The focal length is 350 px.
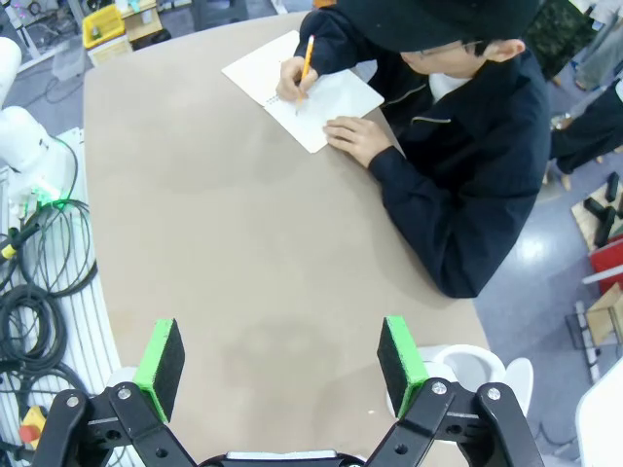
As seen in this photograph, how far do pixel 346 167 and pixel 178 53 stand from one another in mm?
464

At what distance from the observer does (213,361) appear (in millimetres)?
511

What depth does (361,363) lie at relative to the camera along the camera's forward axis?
53.3 cm

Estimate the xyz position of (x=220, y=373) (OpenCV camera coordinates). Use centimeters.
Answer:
(-14.1, 20.0, 50.7)

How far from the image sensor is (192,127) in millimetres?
624

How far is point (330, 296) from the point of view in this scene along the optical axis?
560 mm

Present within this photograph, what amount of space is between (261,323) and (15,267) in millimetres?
626

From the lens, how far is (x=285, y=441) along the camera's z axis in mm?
486

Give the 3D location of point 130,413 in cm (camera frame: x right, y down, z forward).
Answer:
(-4.9, 4.6, 7.9)

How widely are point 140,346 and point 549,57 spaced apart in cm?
207.9

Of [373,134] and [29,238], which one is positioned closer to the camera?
[373,134]

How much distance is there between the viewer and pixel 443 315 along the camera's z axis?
1.866ft

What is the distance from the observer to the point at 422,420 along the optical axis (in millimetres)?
81

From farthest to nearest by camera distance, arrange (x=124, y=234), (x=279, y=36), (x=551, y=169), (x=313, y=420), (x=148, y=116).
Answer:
(x=551, y=169), (x=279, y=36), (x=148, y=116), (x=124, y=234), (x=313, y=420)

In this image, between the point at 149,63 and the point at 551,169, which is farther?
the point at 551,169

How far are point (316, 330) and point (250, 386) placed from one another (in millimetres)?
136

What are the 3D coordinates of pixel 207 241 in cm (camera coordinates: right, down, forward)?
(-17.1, -0.1, 56.5)

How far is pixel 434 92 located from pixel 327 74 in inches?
8.89

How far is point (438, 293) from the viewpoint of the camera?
1.900 feet

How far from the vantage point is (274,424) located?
0.49 metres

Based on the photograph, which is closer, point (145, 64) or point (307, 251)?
point (307, 251)

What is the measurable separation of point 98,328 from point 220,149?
44.5 cm

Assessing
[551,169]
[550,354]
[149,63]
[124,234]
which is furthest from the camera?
[551,169]
